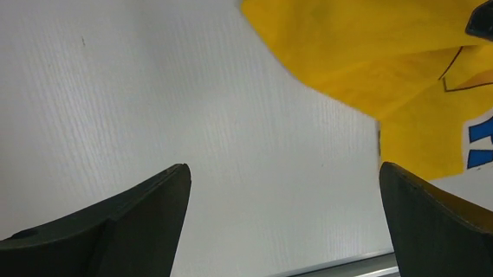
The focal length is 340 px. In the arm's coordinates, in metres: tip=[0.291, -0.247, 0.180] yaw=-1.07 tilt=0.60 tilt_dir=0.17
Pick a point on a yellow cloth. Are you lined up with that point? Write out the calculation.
Yellow cloth: pixel (365, 10)
Where the gripper would land if it went straight down: (246, 96)
Offset right in the image ≈ 0.105 m
Offset up in the image ≈ 0.071 m
Image right, in the arm's axes = (cos(yaw), sin(yaw)) = (cos(-1.07), sin(-1.07)) = (0.480, -0.877)
Image up, in the arm's axes = (-sin(yaw), cos(yaw)) = (0.877, 0.480)
Move = offset right × image right + offset up × image up = 0.105 × (0.480, -0.877) + 0.071 × (0.877, 0.480) = (0.113, -0.058) m
Target = tip + move = (0.291, -0.247) + (0.113, -0.058) = (0.404, -0.305) m
Distance to move = √(0.113² + (-0.058)²) = 0.127 m
Lined up (within 0.02 m)? 0.127 ≥ 0.02, so no
